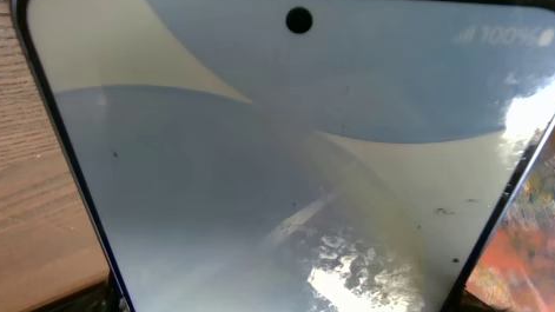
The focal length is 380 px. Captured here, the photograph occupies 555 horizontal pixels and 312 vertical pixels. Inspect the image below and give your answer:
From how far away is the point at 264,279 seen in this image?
0.247ft

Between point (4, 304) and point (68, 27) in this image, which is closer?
point (68, 27)

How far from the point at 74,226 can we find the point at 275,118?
23.1 cm

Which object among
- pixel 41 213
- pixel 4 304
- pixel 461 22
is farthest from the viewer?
pixel 4 304

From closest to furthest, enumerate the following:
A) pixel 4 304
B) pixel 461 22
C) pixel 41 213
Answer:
pixel 461 22, pixel 41 213, pixel 4 304

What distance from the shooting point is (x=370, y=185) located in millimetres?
60

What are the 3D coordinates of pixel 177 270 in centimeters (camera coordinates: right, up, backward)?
(-2.0, -2.3, -7.5)

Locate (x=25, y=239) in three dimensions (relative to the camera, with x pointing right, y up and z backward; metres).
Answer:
(-0.147, -0.049, -0.225)

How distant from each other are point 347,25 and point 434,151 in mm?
23

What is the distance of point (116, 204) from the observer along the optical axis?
0.216ft

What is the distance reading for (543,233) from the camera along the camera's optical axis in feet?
2.833

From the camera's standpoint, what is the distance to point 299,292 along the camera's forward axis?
0.253ft

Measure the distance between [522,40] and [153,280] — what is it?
75 mm

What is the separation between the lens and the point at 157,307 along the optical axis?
0.275ft

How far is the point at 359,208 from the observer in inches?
2.47

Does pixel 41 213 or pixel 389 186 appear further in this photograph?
pixel 41 213

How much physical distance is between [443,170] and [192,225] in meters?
0.043

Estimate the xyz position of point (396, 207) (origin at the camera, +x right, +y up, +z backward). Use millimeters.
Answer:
(20, -9, -62)

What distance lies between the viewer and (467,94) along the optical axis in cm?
5.1

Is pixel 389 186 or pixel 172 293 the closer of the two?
pixel 389 186

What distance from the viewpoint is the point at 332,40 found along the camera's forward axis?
0.049m

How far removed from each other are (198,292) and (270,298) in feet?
0.049
